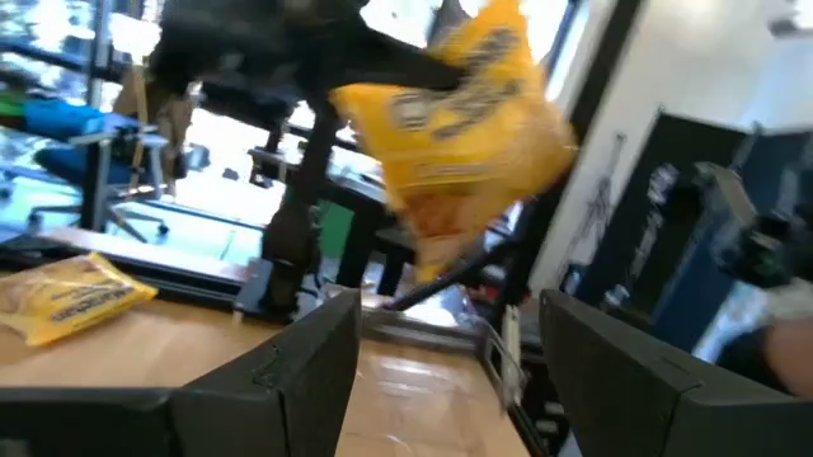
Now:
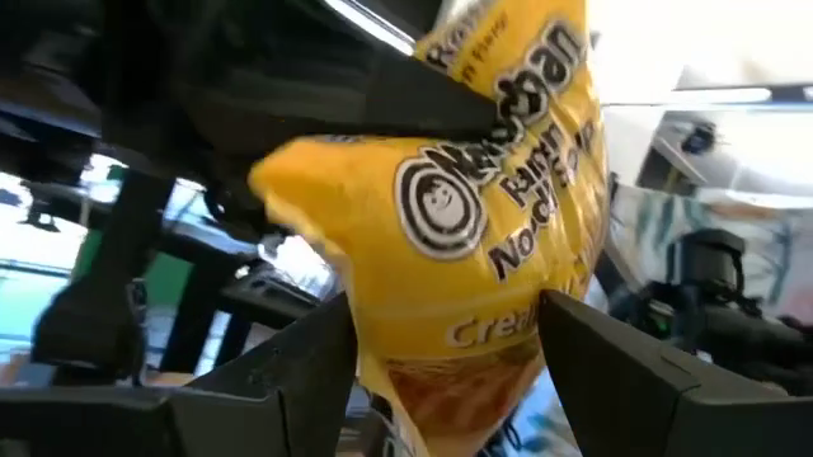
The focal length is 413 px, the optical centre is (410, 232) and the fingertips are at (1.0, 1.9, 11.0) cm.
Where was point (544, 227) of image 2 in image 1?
[473, 125]
